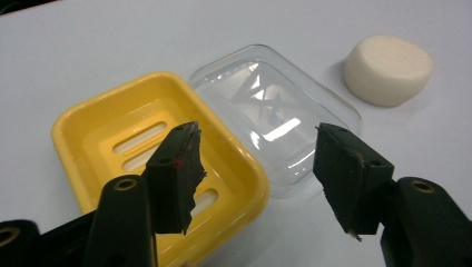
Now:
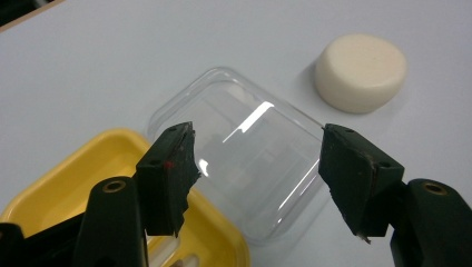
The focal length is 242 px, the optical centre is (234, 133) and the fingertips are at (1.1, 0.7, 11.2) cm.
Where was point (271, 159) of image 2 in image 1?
[293, 129]
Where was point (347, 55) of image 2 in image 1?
[378, 50]
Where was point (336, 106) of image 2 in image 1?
[362, 97]
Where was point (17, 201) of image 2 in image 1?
[65, 116]
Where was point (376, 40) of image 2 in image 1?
[406, 42]
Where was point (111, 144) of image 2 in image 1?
[158, 84]
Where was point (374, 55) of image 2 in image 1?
[403, 53]
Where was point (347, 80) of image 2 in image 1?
[377, 70]
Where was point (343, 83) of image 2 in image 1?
[372, 71]
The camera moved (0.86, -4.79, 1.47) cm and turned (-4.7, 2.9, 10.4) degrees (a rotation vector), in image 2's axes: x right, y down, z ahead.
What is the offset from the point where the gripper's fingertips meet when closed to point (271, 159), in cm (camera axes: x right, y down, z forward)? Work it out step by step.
Same point in image 1: (293, 129)
Lens distortion: small
With the camera's turn undone = (293, 129) rotated by (4.7, -2.9, -10.4) degrees = (277, 100)
Disparity in y = 100 − 159 = -59 px
Pixels from centre = 100 − 133 = -33 px
Depth = (focal length × move down − pixels from centre × move ahead) / disparity = (242 × (-4.79) − (-33) × 1.47) / (-59) = (-1159.18 − (-48.51)) / (-59) = -1110.67 / (-59) = 18.8 cm
Right of the camera = (x − centre x) × depth / focal length = (271 − 234) × 18.8 / 242 = 2.9 cm
Down from the camera = (y − centre y) × depth / focal length = (159 − 133) × 18.8 / 242 = 2.0 cm
From the fingertips = (right, down, depth) − fingertips = (2.9, 2.0, 18.8) − (1.1, 0.7, 11.2) = (1.8, 1.3, 7.6) cm
Between the fingers? no
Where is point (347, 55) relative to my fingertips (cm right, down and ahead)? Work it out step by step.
Same point in image 1: (378, 50)
Lens distortion: small
With the camera's turn undone = (378, 50) rotated by (4.7, -2.9, -10.4) degrees = (348, 6)
Disparity in y = 6 − 55 = -49 px
Pixels from centre = 6 − 133 = -127 px
Depth = (focal length × move down − pixels from centre × move ahead) / disparity = (242 × (-4.79) − (-127) × 1.47) / (-49) = (-1159.18 − (-186.69)) / (-49) = -972.49 / (-49) = 19.8 cm
Right of the camera = (x − centre x) × depth / focal length = (347 − 234) × 19.8 / 242 = 9.2 cm
Down from the camera = (y − centre y) × depth / focal length = (55 − 133) × 19.8 / 242 = -6.4 cm
From the fingertips = (right, down, depth) − fingertips = (9.2, -6.4, 19.8) − (1.1, 0.7, 11.2) = (8.1, -7.1, 8.6) cm
Between the fingers? no
